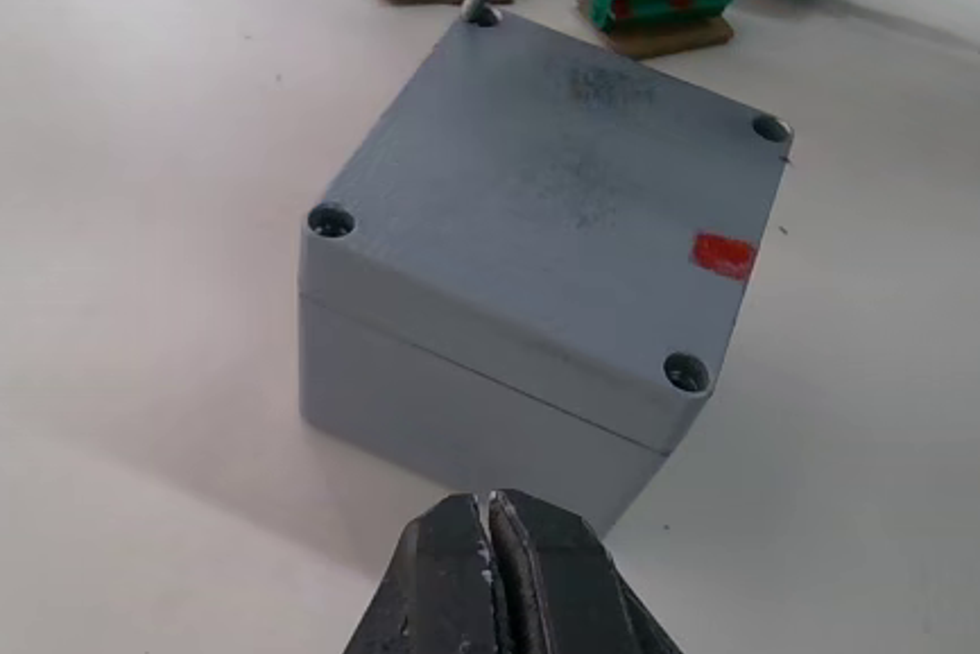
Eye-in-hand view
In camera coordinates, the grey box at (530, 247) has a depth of 13.7 cm.
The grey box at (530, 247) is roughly 6.5 cm across.
